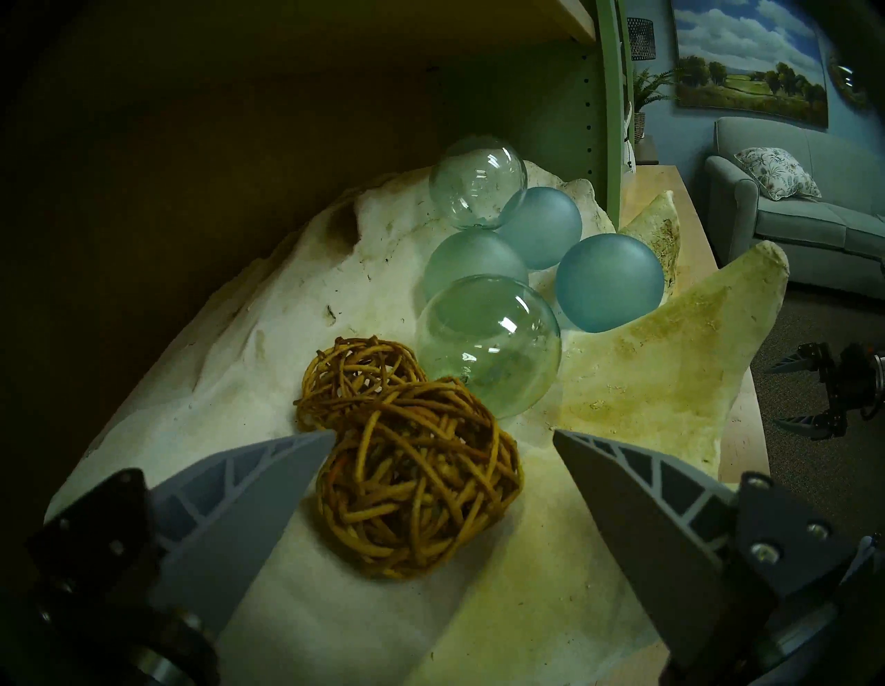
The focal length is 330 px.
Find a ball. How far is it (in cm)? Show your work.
Position in the image: (609, 277)
Endpoints: (559, 302), (656, 257)
Apparent size = √((656 - 559)² + (302 - 257)²) = 107 px
Real size ≈ 8.4 cm
Depth = focal length · real size / apparent size = 330 · 8.4 / 107 = 25.9 cm
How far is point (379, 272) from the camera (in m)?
0.307
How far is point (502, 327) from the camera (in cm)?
22.0
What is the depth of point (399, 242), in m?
0.330
